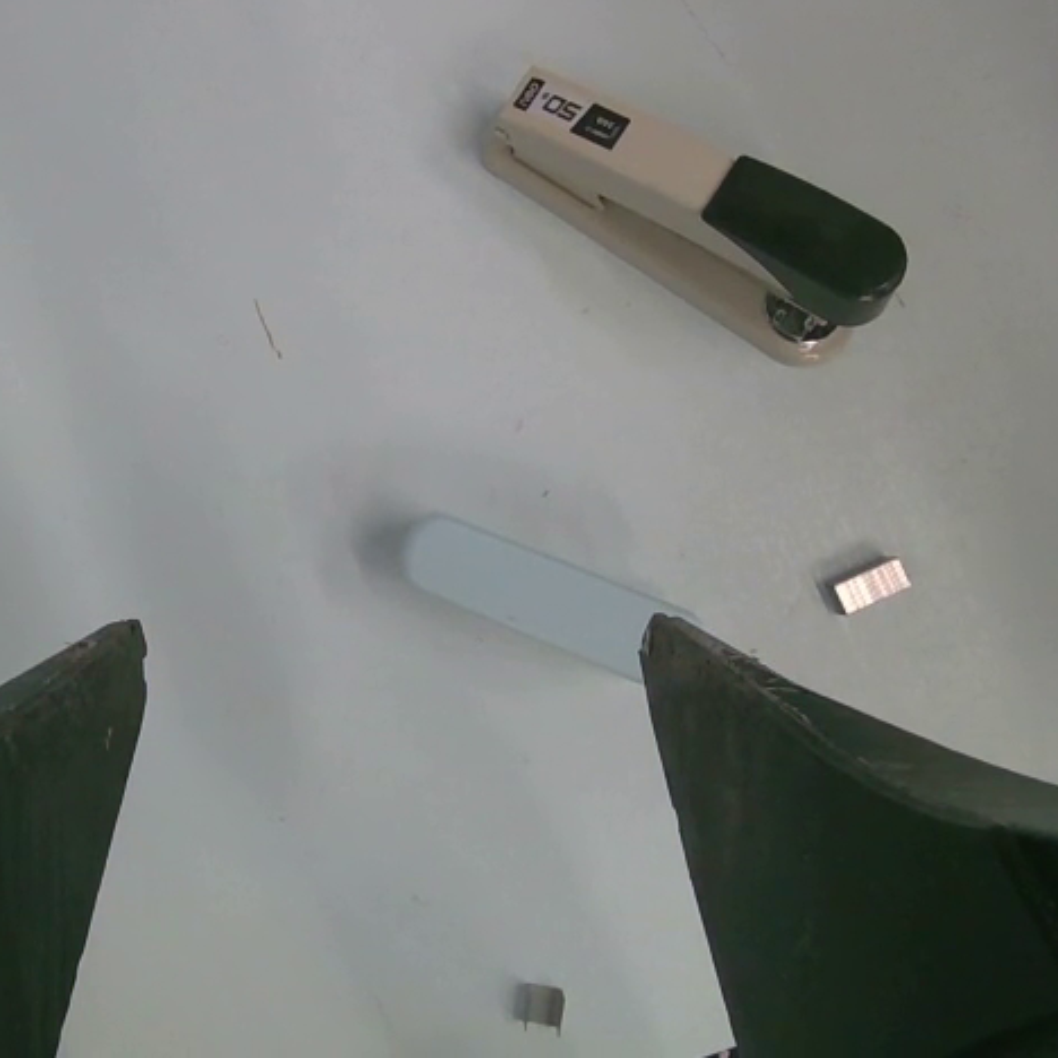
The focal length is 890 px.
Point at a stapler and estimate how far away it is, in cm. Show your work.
Pixel: (769, 254)
Opposite edges: (519, 87), (872, 319)
Apparent span = √((872 − 519)² + (319 − 87)²) = 422 px
True span ≈ 14.4 cm
Distance = focal length × true span ÷ apparent span = 890 × 14.4 ÷ 422 = 30.4 cm
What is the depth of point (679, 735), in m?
0.13
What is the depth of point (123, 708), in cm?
13.6
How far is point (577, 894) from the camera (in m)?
0.33
